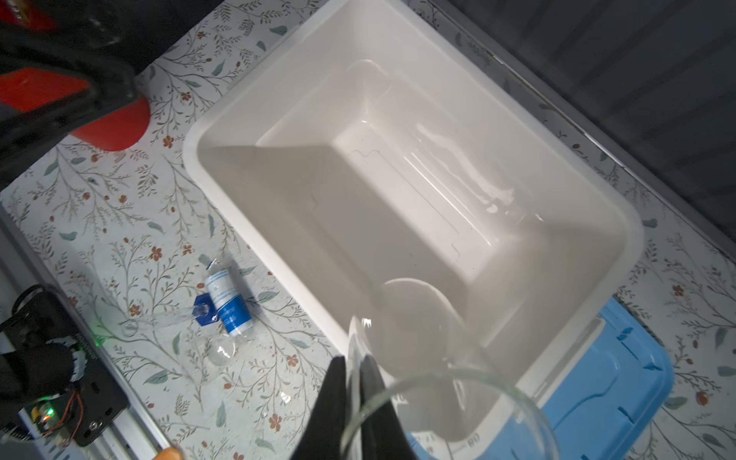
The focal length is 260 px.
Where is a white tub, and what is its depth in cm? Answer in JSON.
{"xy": [377, 168], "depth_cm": 38.7}
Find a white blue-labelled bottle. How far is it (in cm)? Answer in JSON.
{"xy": [226, 296], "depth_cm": 33.9}
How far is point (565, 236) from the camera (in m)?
0.251
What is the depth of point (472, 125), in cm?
25.7
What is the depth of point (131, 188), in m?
0.395
